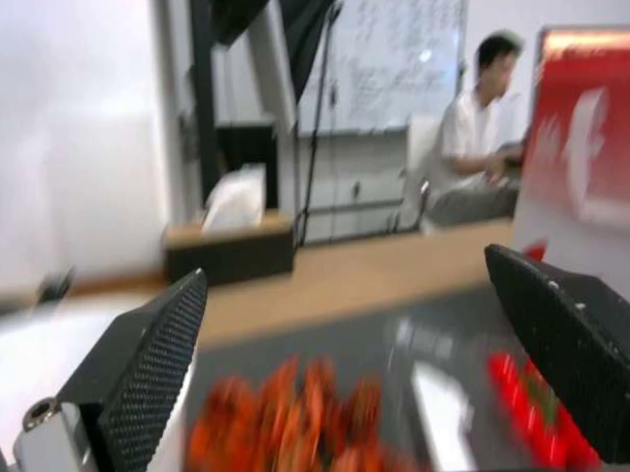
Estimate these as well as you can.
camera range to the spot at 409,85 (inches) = 106.5
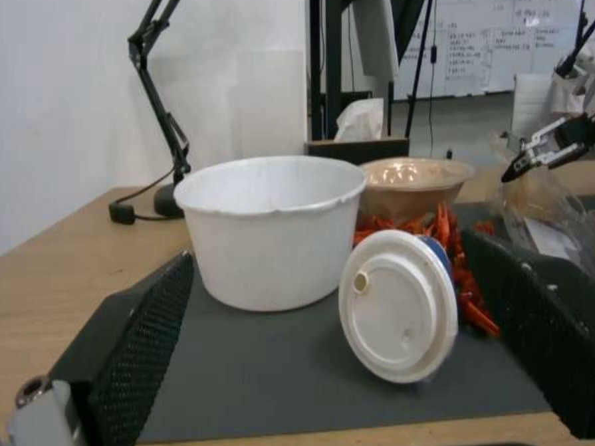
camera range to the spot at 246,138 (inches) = 30.0
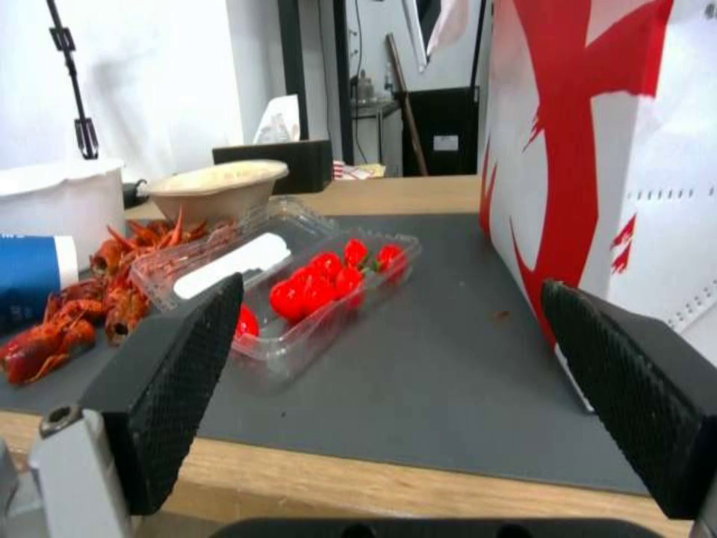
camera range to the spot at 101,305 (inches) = 13.4
